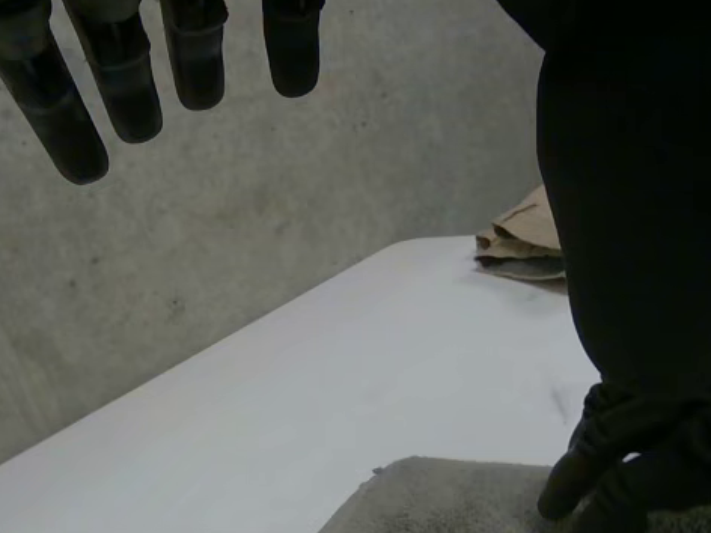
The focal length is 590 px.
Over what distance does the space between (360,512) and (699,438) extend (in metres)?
0.193

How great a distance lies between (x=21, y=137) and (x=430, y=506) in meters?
0.589

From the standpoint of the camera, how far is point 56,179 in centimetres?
66.7

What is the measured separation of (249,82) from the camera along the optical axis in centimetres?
85.4

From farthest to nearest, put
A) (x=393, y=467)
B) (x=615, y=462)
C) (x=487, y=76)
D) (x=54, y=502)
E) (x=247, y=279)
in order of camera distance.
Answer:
(x=487, y=76) > (x=247, y=279) > (x=54, y=502) > (x=393, y=467) > (x=615, y=462)

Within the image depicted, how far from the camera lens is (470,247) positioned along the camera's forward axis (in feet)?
2.852

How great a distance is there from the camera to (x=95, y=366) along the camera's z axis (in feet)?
2.277

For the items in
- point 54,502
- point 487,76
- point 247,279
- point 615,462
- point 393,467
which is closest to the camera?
point 615,462

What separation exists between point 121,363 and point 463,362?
1.419 ft

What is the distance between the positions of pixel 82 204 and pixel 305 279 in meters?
0.354

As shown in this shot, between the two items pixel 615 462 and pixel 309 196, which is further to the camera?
pixel 309 196

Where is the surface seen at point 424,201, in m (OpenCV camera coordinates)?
(0.125, -0.120, 1.121)

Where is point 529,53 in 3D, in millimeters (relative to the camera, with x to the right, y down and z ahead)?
(380, -467, 1365)

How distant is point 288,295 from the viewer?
2.951 feet

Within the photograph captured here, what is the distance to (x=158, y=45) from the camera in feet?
2.480

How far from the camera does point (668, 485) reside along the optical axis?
23.6 cm

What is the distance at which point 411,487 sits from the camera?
361 mm

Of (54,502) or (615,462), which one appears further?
(54,502)

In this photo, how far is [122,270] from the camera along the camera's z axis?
72.1cm

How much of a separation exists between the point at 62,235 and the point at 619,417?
0.625 metres

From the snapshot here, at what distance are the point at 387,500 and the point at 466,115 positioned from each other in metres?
0.981

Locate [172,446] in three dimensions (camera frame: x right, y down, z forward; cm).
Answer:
(-17.2, 16.9, 53.4)

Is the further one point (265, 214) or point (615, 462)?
point (265, 214)
